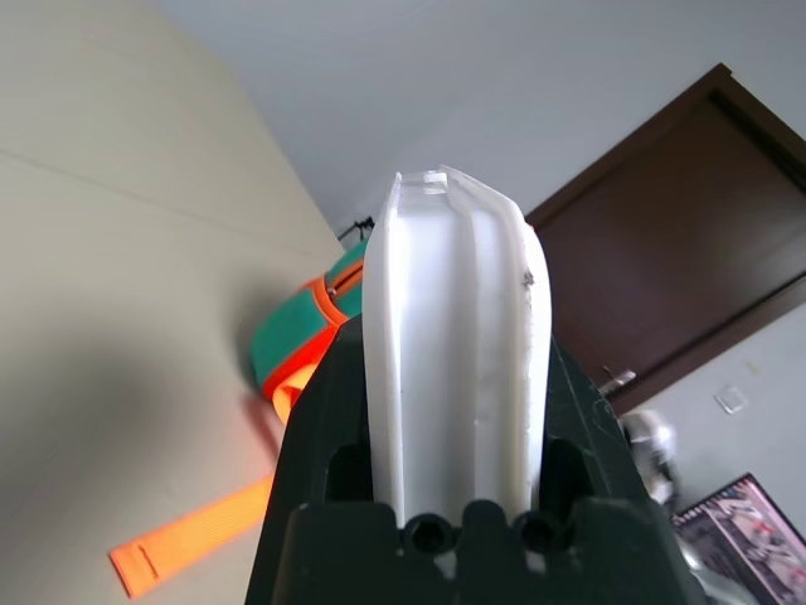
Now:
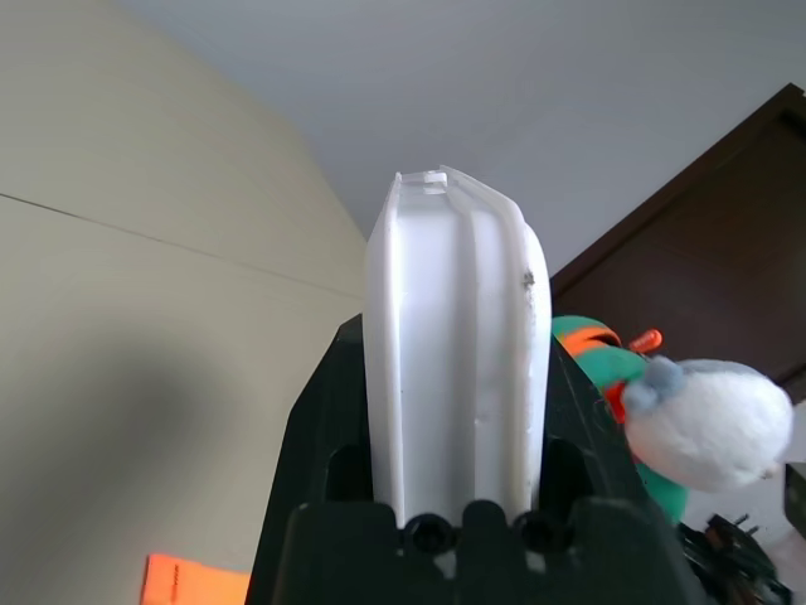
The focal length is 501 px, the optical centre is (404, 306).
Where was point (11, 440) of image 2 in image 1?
out of view
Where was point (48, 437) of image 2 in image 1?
out of view
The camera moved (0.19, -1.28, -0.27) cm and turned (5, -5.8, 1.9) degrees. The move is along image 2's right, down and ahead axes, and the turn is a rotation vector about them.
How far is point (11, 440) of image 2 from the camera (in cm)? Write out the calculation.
Match in image 1: out of view, so can't triangulate
Depth by eye ≈ 25.2 cm
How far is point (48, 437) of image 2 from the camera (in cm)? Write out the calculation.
Match in image 1: out of view, so can't triangulate
Depth by eye ≈ 26.7 cm
